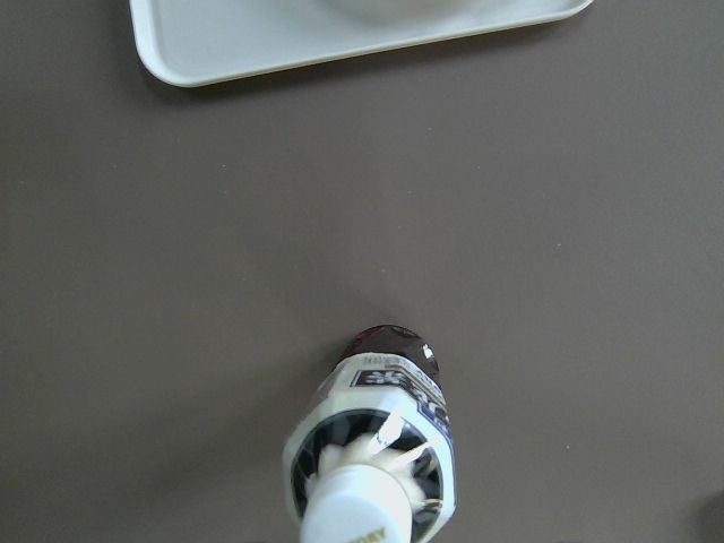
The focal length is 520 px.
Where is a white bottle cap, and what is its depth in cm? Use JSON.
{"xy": [358, 503], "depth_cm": 14.7}
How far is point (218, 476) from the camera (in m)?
0.36
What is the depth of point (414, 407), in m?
0.19
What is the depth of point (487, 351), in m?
0.34
